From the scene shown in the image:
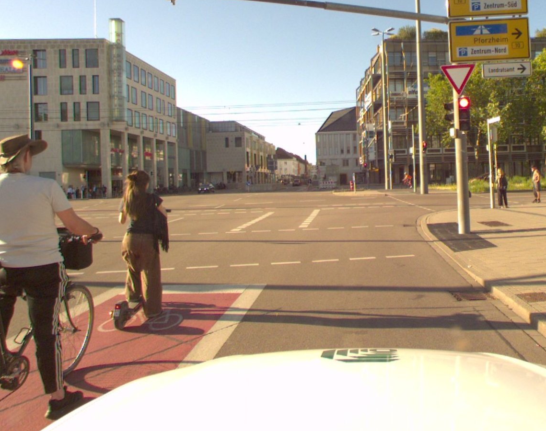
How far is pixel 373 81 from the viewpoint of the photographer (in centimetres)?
6419

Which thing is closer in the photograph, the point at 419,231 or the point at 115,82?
the point at 419,231

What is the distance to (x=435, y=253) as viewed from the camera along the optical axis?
27.6 ft

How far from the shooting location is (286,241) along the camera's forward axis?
35.1 ft

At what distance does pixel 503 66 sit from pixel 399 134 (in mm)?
54896

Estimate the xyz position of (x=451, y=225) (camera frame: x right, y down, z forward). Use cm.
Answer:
(497, 30, 1229)

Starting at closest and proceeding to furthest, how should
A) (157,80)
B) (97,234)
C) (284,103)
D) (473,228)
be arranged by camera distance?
1. (97,234)
2. (473,228)
3. (284,103)
4. (157,80)

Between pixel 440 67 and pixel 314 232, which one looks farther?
pixel 314 232

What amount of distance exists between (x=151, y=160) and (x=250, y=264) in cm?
7577

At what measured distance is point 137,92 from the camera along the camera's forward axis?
74987mm

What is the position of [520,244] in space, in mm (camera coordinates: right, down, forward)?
(4757, 588, 8339)

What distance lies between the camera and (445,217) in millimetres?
14373

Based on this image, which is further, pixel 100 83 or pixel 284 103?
pixel 100 83

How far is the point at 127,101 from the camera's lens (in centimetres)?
7181

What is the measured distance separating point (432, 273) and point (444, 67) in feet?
19.7

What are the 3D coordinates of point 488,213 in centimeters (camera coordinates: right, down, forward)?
(739, -3, 1495)

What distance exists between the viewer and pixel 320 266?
25.4 feet

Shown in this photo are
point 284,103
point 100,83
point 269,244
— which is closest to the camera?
point 269,244

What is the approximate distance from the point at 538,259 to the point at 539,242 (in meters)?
1.91

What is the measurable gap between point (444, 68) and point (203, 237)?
23.8 feet

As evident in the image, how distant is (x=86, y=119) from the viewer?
65891 millimetres

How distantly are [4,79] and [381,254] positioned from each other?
70.7 meters

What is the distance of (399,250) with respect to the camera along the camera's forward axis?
350 inches
